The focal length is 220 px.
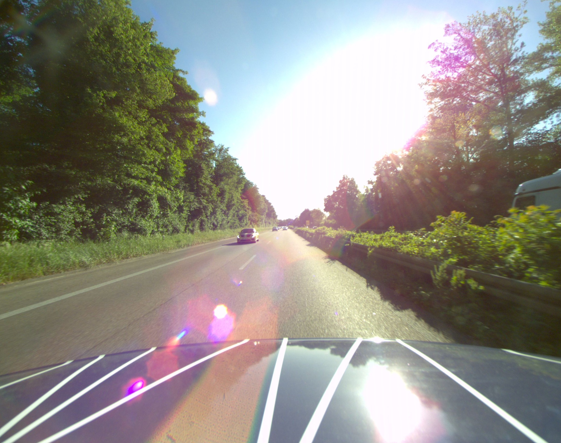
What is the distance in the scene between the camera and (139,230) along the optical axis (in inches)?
710

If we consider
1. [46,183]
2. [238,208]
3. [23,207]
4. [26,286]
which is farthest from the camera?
[238,208]

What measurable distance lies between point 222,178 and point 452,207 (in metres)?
36.5

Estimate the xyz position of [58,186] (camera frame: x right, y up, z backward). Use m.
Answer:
(-11.71, 1.85, -12.01)

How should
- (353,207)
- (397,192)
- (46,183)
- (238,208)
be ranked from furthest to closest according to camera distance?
1. (353,207)
2. (238,208)
3. (397,192)
4. (46,183)

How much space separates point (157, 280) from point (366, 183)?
5094 centimetres

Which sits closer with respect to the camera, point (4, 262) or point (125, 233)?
point (4, 262)

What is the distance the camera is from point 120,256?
1147cm

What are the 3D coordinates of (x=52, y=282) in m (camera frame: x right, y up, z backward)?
(-8.08, -2.17, -7.96)

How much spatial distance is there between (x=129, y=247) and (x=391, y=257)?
13452mm

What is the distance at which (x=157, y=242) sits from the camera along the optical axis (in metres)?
15.8

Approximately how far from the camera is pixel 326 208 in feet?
251

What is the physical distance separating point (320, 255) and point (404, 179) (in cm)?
2934

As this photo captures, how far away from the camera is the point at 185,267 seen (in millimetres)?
9726

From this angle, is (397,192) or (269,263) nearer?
(269,263)

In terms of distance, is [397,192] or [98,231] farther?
[397,192]

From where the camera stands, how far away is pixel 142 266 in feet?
33.7

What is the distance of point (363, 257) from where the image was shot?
8.70 metres

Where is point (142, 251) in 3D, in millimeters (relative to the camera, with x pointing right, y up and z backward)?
(-8226, -1824, -13313)

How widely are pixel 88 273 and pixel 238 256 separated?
657cm

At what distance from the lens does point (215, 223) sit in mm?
37082

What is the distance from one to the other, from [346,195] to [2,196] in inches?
2620

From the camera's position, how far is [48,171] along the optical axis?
1157 cm
